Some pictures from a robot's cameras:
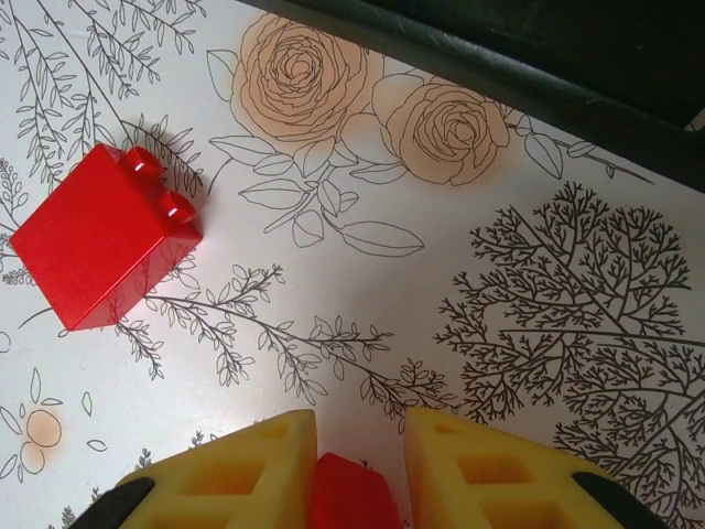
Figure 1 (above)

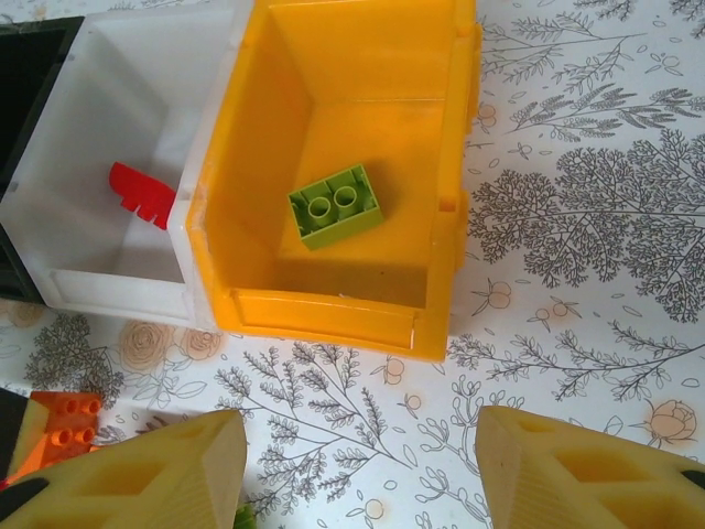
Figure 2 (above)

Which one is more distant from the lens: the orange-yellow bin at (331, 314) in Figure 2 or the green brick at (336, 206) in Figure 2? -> the green brick
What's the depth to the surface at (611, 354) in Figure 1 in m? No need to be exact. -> 0.09 meters
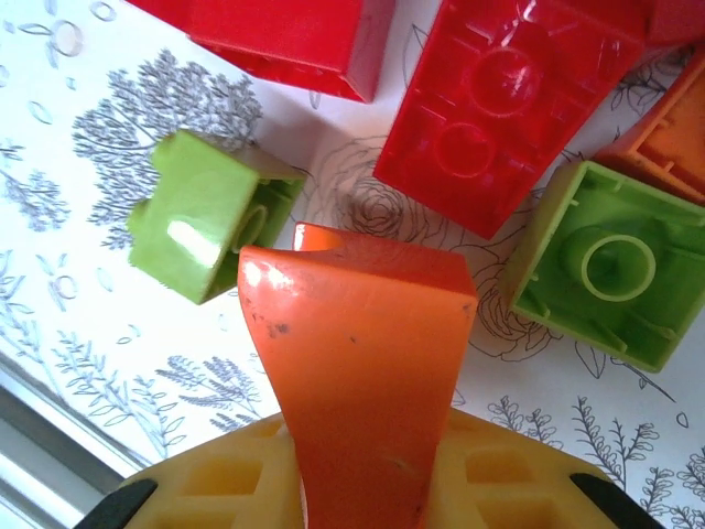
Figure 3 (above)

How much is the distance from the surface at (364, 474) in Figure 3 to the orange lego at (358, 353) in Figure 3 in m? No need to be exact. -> 0.03 meters
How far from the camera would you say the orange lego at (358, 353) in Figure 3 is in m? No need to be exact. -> 0.07 meters
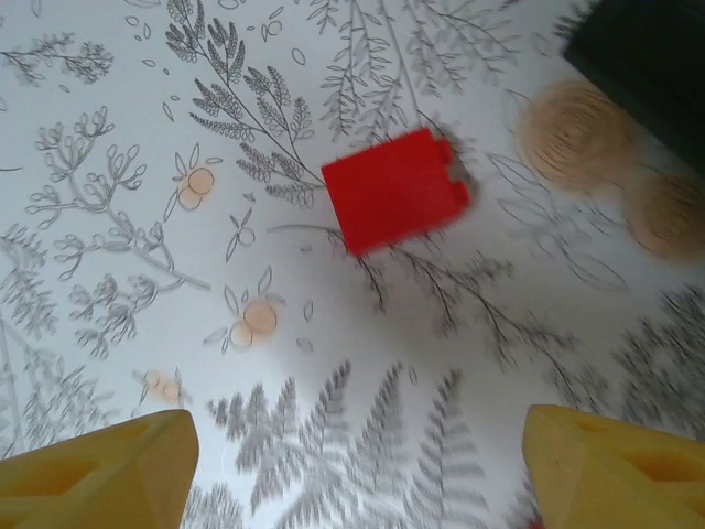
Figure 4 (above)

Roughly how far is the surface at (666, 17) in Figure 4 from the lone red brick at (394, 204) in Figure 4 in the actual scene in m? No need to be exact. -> 0.08 meters
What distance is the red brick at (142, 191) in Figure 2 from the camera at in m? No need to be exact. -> 0.27 meters
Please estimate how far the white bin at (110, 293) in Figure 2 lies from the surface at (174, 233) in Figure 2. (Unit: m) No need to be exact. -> 0.07 meters
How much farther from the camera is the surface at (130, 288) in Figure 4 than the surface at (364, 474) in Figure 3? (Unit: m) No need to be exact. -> 0.08 meters
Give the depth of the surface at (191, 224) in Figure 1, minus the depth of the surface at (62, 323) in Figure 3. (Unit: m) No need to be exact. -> -0.02 meters
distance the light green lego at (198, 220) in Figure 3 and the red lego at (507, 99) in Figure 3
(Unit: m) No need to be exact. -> 0.06 meters
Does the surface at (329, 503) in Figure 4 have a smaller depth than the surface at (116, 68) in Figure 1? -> no
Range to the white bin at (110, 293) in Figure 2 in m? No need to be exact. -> 0.24 meters
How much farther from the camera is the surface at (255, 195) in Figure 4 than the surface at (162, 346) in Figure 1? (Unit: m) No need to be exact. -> 0.04 meters
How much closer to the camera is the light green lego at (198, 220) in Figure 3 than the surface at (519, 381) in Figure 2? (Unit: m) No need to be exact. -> 0.13 meters
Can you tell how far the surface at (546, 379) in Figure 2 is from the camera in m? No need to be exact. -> 0.21 meters
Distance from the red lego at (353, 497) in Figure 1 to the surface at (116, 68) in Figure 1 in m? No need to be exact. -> 0.13 meters
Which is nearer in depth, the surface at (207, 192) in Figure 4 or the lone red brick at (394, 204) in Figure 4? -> the lone red brick at (394, 204) in Figure 4
